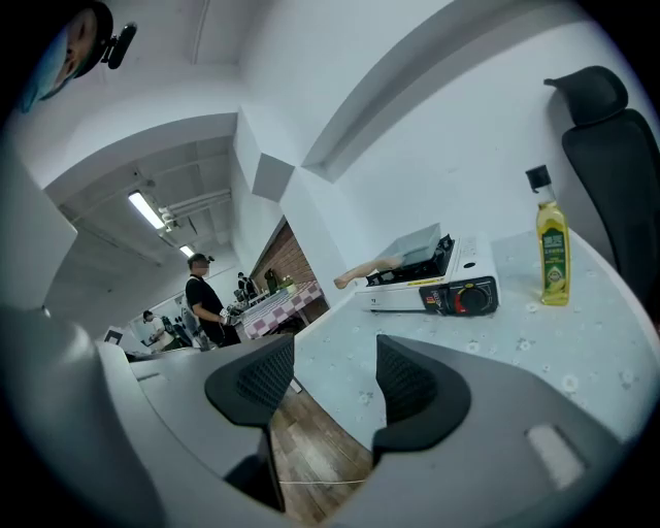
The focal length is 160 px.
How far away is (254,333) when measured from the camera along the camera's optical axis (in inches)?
40.85

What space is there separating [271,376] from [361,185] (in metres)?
0.824

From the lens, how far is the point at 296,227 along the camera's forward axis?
104.4 centimetres

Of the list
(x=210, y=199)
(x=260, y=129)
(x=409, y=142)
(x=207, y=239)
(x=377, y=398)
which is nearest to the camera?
(x=377, y=398)

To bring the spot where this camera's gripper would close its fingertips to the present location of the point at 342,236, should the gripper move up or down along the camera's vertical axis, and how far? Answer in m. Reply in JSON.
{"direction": "up", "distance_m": 0.190}

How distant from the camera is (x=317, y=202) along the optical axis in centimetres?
79.4

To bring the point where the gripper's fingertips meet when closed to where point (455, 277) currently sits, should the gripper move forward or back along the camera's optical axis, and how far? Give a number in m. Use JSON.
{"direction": "forward", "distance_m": 0.118}

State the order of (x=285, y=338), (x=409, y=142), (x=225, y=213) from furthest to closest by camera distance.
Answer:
(x=225, y=213), (x=409, y=142), (x=285, y=338)

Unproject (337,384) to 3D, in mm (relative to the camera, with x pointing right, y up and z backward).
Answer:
(10, -224, -242)

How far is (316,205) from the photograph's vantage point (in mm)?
788

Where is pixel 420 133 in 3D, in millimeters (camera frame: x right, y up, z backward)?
(327, 478, -435)

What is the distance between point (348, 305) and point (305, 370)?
0.289 metres

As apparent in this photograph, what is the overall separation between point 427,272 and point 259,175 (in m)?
1.011

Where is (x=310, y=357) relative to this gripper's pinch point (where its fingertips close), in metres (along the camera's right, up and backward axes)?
(-0.048, -0.193, -0.256)

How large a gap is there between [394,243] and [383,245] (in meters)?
0.306

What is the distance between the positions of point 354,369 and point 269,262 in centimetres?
255.3

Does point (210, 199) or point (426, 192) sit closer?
point (426, 192)

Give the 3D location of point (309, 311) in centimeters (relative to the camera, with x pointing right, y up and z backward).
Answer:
(-33.1, -74.3, -223.1)

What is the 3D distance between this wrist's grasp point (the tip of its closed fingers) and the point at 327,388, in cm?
22.7

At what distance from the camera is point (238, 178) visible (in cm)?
190.6

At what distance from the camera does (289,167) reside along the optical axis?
0.773 metres

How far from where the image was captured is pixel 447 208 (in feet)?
1.631

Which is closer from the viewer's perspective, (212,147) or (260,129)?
(260,129)

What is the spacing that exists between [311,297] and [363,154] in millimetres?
1156

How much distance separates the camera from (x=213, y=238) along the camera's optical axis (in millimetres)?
4386

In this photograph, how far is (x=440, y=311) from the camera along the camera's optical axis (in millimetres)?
254

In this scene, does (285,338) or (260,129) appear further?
(260,129)
